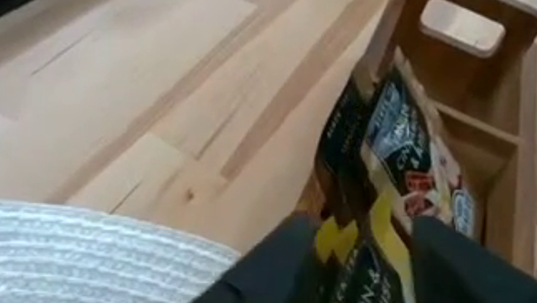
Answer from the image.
Input: What do the fingertips have to move, sideways, up/down and forward/back, to reach the yellow tea packet at 363,302? Answer in a sentence.
Output: I'd say 1 mm left, 25 mm down and 14 mm forward.
